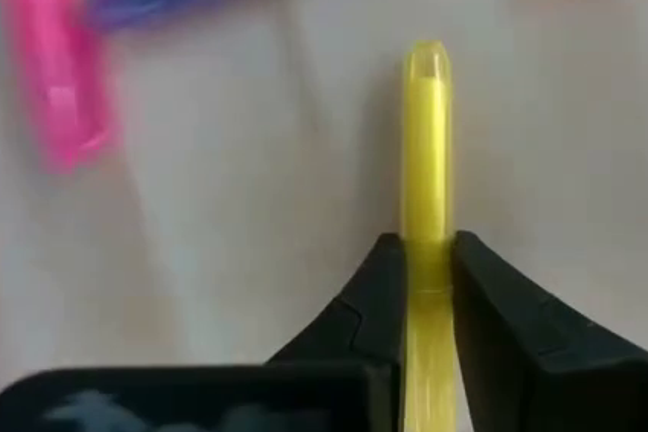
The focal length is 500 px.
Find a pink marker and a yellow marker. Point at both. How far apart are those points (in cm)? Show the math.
Pink marker: pixel (58, 49), depth ≈ 11.2 cm
Yellow marker: pixel (427, 167), depth ≈ 10.0 cm
Offset across the image ≈ 8.7 cm
Depth offset = 11.2 − 10.0 = 1.2 cm
Distance = √(offset across the image² + depth offset²) = √(8.7² + 1.2²) = 8.8 cm
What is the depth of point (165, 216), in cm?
11.6
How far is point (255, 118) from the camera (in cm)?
11.2
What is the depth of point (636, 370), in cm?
4.1
